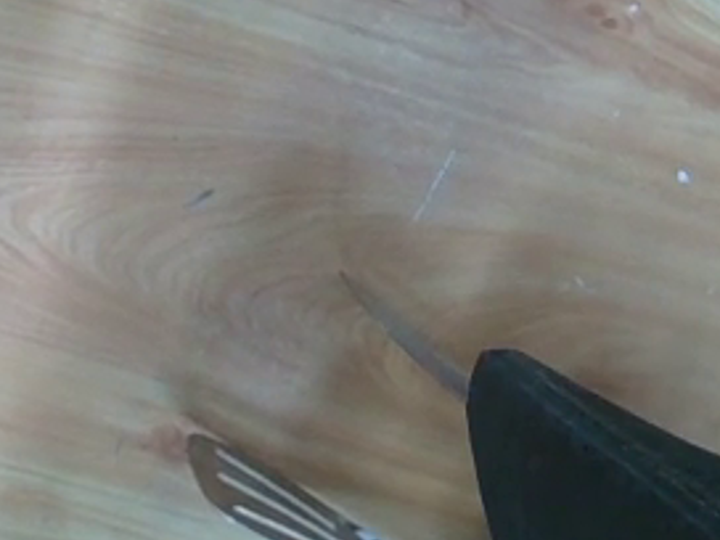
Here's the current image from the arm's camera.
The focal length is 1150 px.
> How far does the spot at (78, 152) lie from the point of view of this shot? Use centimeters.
29.6 cm, roughly.
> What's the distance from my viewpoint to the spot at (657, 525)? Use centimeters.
Roughly 10.2 cm from the viewpoint.
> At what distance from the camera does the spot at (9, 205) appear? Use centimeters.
29.6 cm, roughly.
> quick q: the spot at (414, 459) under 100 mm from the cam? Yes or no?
no
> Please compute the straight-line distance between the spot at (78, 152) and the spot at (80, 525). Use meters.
Looks like 0.114 m.
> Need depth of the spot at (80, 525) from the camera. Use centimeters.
Depth: 33.4 cm.
